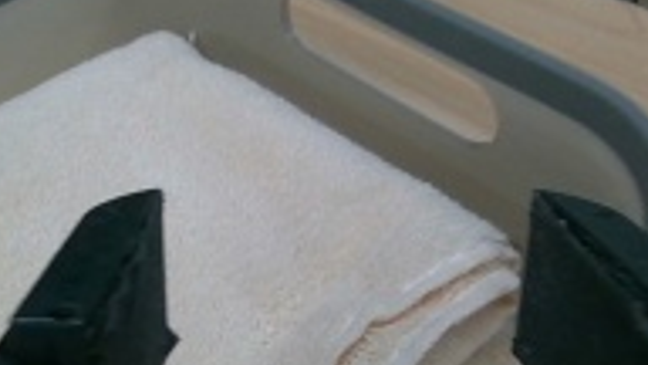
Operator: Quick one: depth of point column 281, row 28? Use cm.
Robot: Roughly 24.2cm from the viewpoint.
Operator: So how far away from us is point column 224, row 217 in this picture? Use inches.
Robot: Its depth is about 7.6in.
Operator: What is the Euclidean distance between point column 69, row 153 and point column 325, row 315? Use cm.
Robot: approx 9.2cm
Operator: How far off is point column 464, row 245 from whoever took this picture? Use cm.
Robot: Roughly 17.6cm.
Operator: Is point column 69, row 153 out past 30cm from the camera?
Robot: no
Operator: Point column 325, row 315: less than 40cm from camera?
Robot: yes
